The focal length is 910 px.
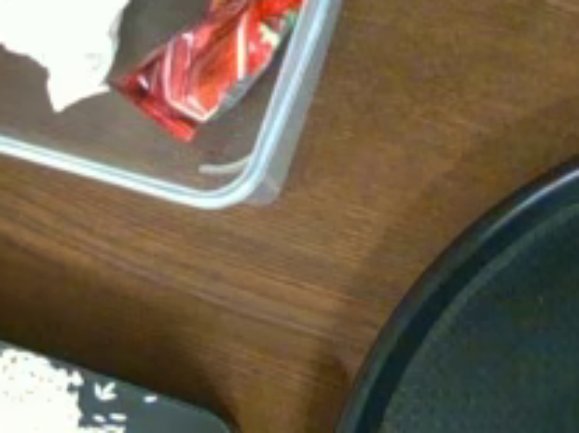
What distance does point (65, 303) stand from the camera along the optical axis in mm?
412

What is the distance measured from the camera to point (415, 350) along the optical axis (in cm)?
37.6

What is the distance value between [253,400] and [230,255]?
64mm

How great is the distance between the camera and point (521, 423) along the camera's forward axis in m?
0.369

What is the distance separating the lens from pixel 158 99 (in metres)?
0.385

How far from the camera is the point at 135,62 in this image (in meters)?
0.418

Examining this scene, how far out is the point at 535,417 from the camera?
1.207 feet

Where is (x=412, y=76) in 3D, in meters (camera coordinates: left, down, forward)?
(-0.054, -0.060, 0.398)

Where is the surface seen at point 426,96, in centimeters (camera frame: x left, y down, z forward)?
(-6.0, -5.2, 39.6)

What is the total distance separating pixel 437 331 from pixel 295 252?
0.232 feet

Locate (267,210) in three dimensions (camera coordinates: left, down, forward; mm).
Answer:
(9, -2, 402)

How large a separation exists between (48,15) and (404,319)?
0.654 ft

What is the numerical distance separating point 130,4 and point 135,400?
0.584 feet

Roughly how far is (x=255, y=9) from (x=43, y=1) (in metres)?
0.096

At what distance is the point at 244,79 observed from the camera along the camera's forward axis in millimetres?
375

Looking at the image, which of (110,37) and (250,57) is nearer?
(250,57)

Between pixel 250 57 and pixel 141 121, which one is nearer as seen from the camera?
pixel 250 57

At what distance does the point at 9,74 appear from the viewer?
42.8 cm

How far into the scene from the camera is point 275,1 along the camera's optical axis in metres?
0.371

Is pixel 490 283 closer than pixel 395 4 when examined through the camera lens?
Yes

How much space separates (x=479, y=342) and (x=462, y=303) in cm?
1.8
